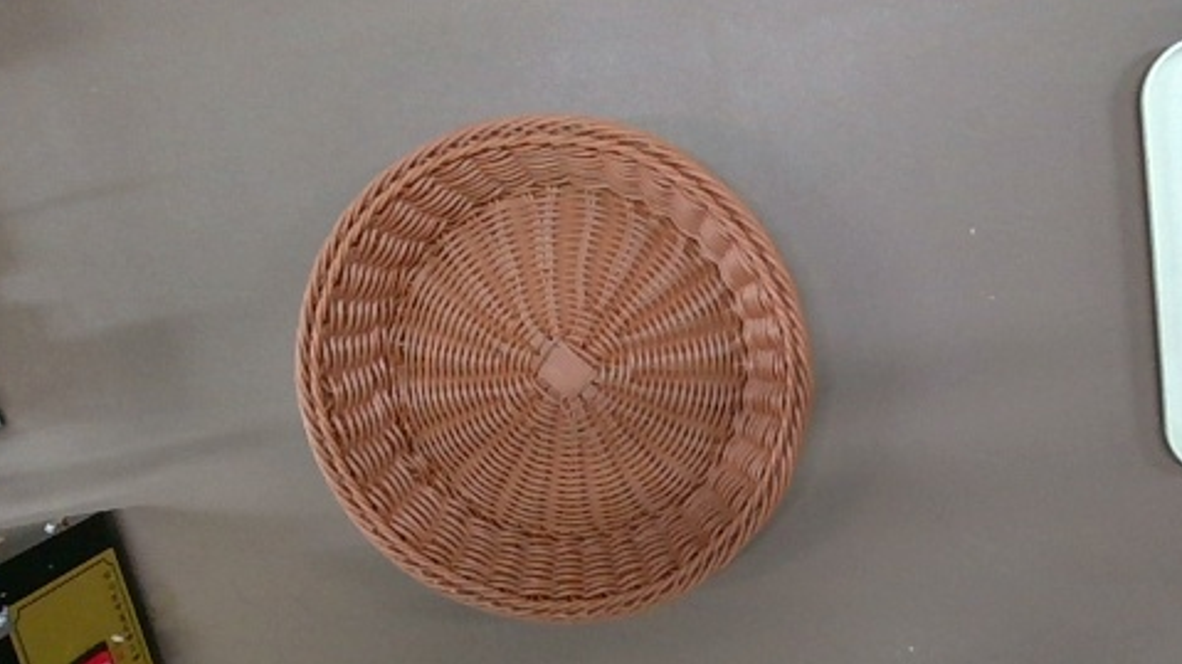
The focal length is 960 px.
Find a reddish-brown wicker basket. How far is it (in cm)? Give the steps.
Pixel: (556, 356)
Endpoints: (299, 369), (810, 369)
Span in pixels = 810 - 299 = 511 px
Real span: about 29.0 cm
Depth = focal length * real span / span in pixels = 960 * 29.0 / 511 = 54.5 cm
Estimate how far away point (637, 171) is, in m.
0.535
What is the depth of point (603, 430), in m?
0.592
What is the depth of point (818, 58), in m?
0.559
